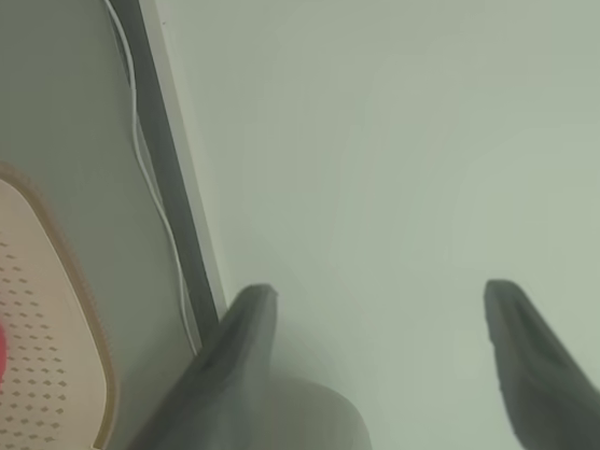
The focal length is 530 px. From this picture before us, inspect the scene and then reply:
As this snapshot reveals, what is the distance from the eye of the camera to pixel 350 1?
2.204 feet

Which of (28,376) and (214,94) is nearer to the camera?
(28,376)

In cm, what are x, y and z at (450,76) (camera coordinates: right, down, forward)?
(19.6, -19.2, 66.8)

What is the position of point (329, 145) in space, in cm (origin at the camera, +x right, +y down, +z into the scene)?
(4.5, -11.3, 76.6)

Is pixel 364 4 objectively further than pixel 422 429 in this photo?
No

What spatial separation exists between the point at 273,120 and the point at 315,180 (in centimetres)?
10.5

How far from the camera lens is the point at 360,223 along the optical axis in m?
0.805

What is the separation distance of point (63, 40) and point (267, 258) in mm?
413

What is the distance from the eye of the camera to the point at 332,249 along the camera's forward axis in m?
0.843

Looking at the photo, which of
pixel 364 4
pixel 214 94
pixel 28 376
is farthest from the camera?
pixel 214 94

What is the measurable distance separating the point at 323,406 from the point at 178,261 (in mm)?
351

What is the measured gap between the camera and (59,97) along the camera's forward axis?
68.2 cm

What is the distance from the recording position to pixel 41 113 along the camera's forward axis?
0.653 metres

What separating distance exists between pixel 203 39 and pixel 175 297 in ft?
1.367

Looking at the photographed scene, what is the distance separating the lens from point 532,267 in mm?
741

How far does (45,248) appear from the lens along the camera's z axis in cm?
47.1

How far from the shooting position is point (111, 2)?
0.762 meters

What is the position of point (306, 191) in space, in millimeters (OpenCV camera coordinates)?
(13, -51, 812)

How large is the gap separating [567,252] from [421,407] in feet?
1.339

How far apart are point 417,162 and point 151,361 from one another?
51.2 centimetres

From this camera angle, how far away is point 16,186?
43.3 centimetres

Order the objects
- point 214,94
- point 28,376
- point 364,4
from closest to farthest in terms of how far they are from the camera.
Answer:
point 28,376 < point 364,4 < point 214,94

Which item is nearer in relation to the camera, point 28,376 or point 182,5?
point 28,376
